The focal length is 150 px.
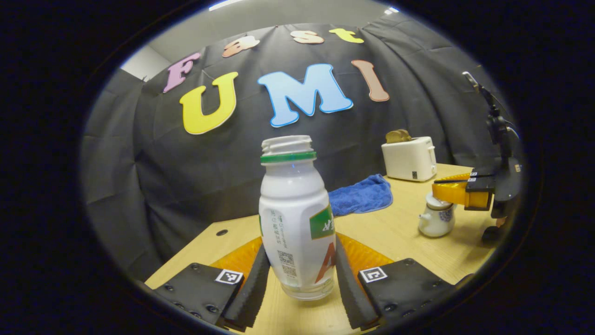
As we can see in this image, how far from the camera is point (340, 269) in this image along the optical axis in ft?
0.260

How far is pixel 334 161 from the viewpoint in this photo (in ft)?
2.016

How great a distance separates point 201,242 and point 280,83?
2.746ft

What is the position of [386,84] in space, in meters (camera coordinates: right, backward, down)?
(0.511, -0.603, -0.552)

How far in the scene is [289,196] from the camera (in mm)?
84

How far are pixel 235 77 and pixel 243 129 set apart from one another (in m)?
0.322

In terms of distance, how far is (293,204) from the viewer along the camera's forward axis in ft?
0.272

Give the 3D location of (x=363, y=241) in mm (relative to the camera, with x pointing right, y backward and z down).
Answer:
(138, -254, 168)

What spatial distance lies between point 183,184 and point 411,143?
1000 mm

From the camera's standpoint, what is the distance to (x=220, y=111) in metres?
0.555

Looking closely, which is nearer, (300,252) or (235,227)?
(300,252)

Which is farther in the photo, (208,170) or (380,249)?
(208,170)

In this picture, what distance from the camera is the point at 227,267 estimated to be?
0.074 m

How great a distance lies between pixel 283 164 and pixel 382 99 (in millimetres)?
807

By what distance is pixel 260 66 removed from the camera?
21.50 inches

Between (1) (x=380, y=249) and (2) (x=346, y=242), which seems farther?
(1) (x=380, y=249)

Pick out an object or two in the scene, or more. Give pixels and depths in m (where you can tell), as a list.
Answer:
- white plastic water bottle (294, 223)
- tabletop (400, 232): 0.230 m

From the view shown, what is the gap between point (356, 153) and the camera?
2.030 ft
